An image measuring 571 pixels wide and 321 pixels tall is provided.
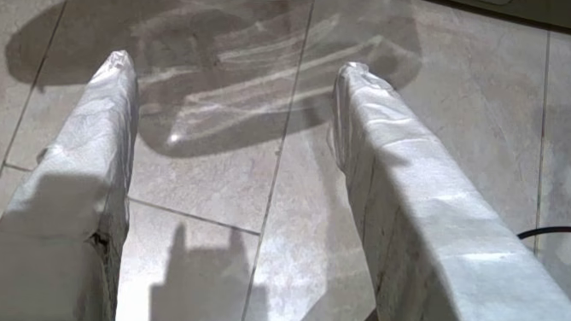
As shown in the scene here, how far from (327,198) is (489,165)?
0.718 feet

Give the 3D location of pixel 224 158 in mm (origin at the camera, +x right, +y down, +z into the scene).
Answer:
(-80, -4, 708)

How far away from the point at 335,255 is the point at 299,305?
0.07 m

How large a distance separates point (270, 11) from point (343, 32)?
0.10 meters

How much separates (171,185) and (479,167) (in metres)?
0.40

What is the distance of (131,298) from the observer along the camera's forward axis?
0.65 metres

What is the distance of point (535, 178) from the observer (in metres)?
0.78

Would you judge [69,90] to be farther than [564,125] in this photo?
No

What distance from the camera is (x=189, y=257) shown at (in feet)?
2.20

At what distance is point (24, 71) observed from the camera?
2.227 feet

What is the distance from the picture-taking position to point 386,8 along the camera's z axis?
0.80 m

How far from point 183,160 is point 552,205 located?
1.543 ft

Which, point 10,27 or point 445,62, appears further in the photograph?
point 445,62

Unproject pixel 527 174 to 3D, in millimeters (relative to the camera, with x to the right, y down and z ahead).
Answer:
(304, 15, 779)

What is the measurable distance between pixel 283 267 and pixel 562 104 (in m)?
0.44

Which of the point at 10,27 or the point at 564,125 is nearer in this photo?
the point at 10,27

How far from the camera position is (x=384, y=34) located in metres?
0.79

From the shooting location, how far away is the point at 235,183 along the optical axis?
0.70m

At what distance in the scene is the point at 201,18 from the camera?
74.7 cm

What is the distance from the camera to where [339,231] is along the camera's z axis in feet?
2.34

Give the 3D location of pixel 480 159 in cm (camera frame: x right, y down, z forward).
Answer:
(24.6, -0.4, 77.3)
